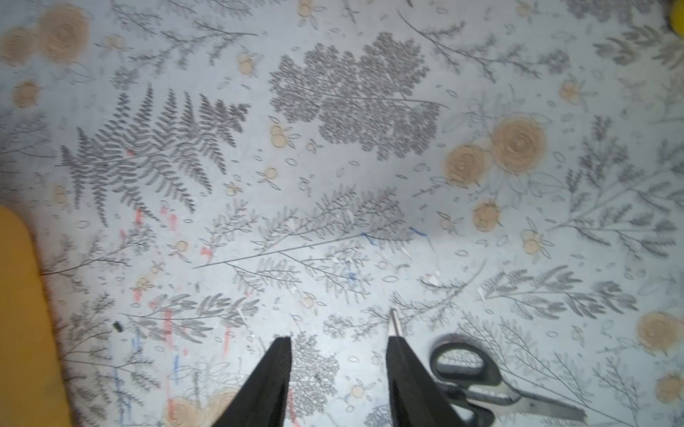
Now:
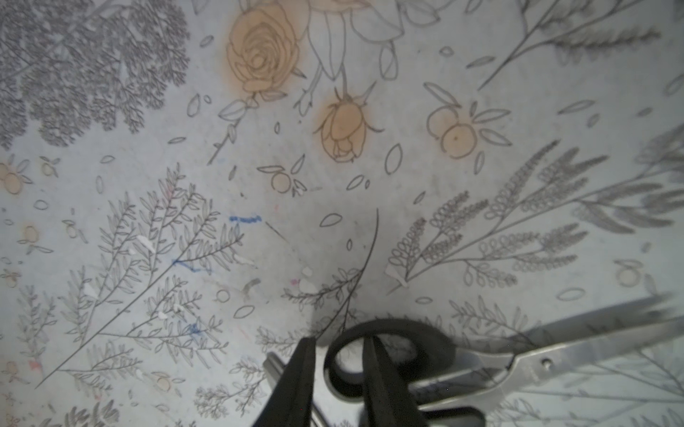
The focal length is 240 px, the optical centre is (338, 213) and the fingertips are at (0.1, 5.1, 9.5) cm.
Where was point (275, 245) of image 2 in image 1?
[427, 251]
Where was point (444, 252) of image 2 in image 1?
[507, 292]
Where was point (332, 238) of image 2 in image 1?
[458, 262]
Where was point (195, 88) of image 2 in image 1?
[425, 160]
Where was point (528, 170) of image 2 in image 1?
[553, 272]
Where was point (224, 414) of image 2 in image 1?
[341, 337]
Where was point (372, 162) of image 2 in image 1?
[492, 236]
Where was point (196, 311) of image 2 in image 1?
[360, 266]
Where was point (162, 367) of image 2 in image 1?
[314, 291]
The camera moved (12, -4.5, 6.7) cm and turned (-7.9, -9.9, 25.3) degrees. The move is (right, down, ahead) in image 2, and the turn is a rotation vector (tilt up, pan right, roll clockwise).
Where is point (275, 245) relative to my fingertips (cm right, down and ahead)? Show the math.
Same point in image 1: (427, 251)
Lens distortion: small
Without the rotation = (427, 251) rotated by (7.9, 9.9, -25.3) degrees = (478, 166)
Disparity in x = 478 - 275 = 203 px
Pixels from centre = 478 - 338 = 140 px
Depth = (focal length × move right - pixels from centre × move ahead) / disparity = (240 × 12 - 140 × 6.7) / 203 = (2880 - 938) / 203 = 1942 / 203 = 9.6 cm
Right of the camera = (x - centre x) × depth / focal length = (275 - 338) × 9.6 / 240 = -2.5 cm
Down from the camera = (y - centre y) × depth / focal length = (245 - 213) × 9.6 / 240 = 1.3 cm
Offset = (right, down, depth) - fingertips = (-2.5, 1.3, 9.6) - (0.1, 5.1, 9.5) = (-2.6, -3.8, 0.1) cm
Between the fingers? no
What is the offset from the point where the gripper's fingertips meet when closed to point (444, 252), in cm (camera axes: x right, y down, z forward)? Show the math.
Same point in image 1: (507, 292)
Lens distortion: small
Without the rotation = (507, 292) rotated by (7.9, 9.9, -25.3) degrees = (588, 167)
Disparity in x = 588 - 444 = 144 px
Pixels from centre = 588 - 338 = 250 px
Depth = (focal length × move right - pixels from centre × move ahead) / disparity = (240 × 12 - 250 × 6.7) / 144 = (2880 - 1675) / 144 = 1205 / 144 = 8.4 cm
Right of the camera = (x - centre x) × depth / focal length = (444 - 338) × 8.4 / 240 = 3.7 cm
Down from the camera = (y - centre y) × depth / focal length = (252 - 213) × 8.4 / 240 = 1.4 cm
Offset = (right, down, depth) - fingertips = (3.7, 1.4, 8.4) - (0.1, 5.1, 9.5) = (3.6, -3.7, -1.1) cm
Between the fingers? no
